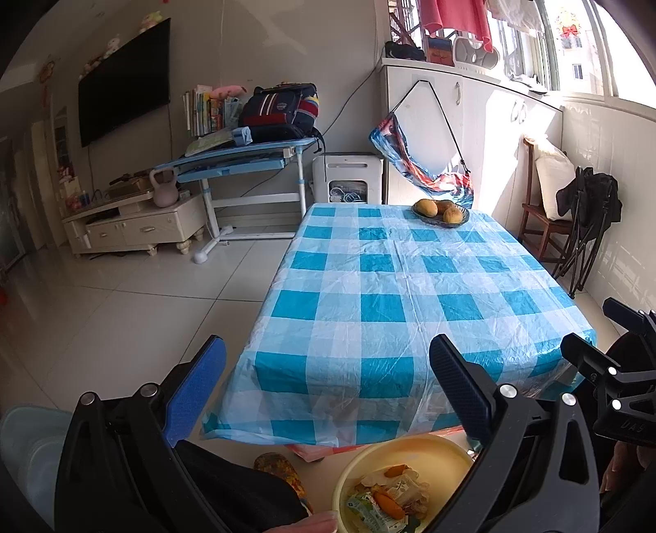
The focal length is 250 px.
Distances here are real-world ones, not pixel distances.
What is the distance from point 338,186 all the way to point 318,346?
1.155 m

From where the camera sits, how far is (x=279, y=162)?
993 mm

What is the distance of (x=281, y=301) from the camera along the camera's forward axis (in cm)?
33.3

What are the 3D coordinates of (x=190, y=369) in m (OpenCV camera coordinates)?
(-0.051, 0.038, 0.078)

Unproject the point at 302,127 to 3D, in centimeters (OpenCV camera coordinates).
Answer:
(-10.1, -59.7, 97.2)

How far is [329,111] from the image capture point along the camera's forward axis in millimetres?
1264

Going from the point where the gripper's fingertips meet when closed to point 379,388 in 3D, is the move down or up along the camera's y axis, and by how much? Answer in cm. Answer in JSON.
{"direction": "down", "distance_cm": 9.1}

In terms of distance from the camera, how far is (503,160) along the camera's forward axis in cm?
107.9

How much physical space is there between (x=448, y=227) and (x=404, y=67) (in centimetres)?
96.1

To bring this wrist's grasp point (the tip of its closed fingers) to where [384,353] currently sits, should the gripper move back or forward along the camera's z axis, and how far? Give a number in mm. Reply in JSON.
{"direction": "forward", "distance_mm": 118}

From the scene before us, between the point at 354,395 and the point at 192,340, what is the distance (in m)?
0.809

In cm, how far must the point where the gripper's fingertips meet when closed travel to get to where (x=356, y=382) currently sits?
13.8

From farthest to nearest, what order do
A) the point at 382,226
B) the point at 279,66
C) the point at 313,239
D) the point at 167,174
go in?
the point at 167,174 → the point at 279,66 → the point at 382,226 → the point at 313,239

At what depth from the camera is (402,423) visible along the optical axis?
0.873ft

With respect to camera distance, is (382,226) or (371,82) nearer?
(382,226)

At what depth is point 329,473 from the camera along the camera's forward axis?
1.478 ft

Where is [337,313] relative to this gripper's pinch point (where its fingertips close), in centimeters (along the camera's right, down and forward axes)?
(1.4, 2.4, 18.1)

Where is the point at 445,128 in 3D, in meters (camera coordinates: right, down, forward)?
(0.603, -0.694, 1.039)

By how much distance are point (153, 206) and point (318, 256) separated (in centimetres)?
143.2

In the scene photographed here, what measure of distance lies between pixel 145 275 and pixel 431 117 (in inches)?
70.86

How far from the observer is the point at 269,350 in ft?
0.849

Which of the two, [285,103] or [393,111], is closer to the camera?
[285,103]

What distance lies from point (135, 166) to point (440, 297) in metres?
2.182

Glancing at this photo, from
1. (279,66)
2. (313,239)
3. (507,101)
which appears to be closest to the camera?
(313,239)

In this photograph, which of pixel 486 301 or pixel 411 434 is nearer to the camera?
pixel 411 434

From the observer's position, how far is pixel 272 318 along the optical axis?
0.303 metres

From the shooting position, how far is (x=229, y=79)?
1.165 m
